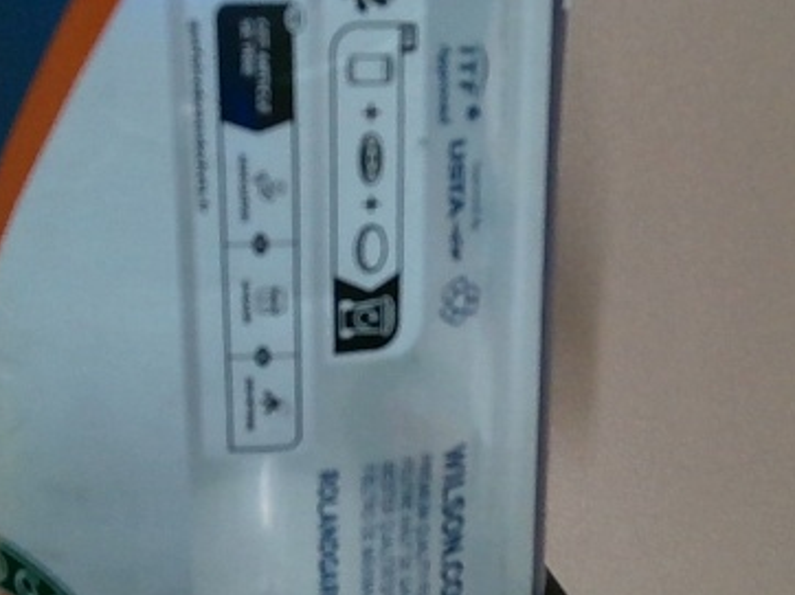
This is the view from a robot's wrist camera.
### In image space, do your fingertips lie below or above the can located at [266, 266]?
below

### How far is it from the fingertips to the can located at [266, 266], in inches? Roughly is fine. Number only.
4

